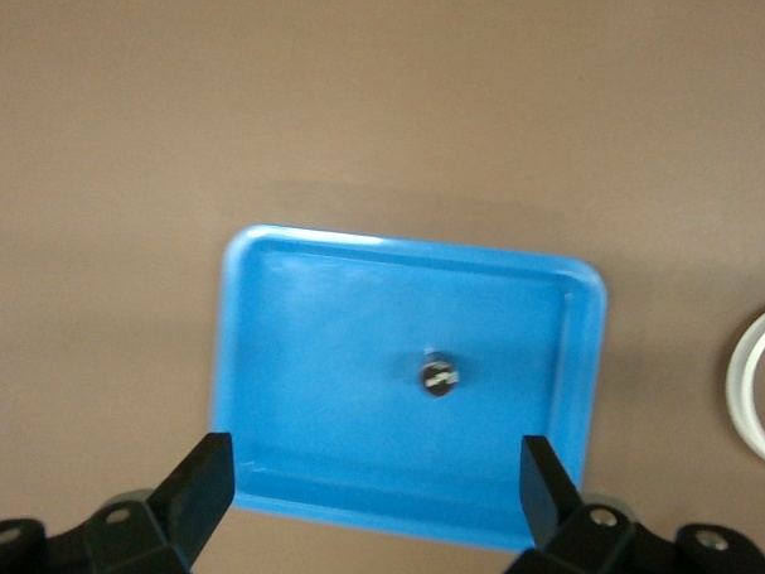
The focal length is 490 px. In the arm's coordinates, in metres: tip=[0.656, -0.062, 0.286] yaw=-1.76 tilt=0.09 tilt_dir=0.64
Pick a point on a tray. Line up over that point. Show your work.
Tray: pixel (314, 333)
Going straight down, the gripper lands at: (417, 334)
Offset right in the picture ≈ -0.098 m
Offset up in the picture ≈ 0.002 m
Picture right, in the arm's axes = (cos(yaw), sin(yaw)) = (cos(-1.76), sin(-1.76)) = (-0.188, -0.982)
Picture up, in the arm's axes = (-sin(yaw), cos(yaw)) = (0.982, -0.188)
Move = offset right × picture right + offset up × picture up = -0.098 × (-0.188, -0.982) + 0.002 × (0.982, -0.188) = (0.020, 0.096) m
Target = tip + move = (0.656, -0.062) + (0.020, 0.096) = (0.676, 0.034) m
Length of the move = √(0.020² + 0.096²) = 0.098 m
Lined up before the move (within 0.02 m)? 0.098 ≥ 0.02, so no
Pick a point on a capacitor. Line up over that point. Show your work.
Capacitor: pixel (437, 374)
Going straight down, the gripper lands at: (417, 334)
Offset right in the picture ≈ 0.018 m
Offset up in the picture ≈ -0.026 m
Picture right, in the arm's axes = (cos(yaw), sin(yaw)) = (cos(-1.76), sin(-1.76)) = (-0.188, -0.982)
Picture up, in the arm's axes = (-sin(yaw), cos(yaw)) = (0.982, -0.188)
Move = offset right × picture right + offset up × picture up = 0.018 × (-0.188, -0.982) + (-0.026) × (0.982, -0.188) = (-0.029, -0.013) m
Target = tip + move = (0.656, -0.062) + (-0.029, -0.013) = (0.627, -0.075) m
Length of the move = √((-0.029)² + (-0.013)²) = 0.032 m
Lined up before the move (within 0.02 m)? 0.032 ≥ 0.02, so no
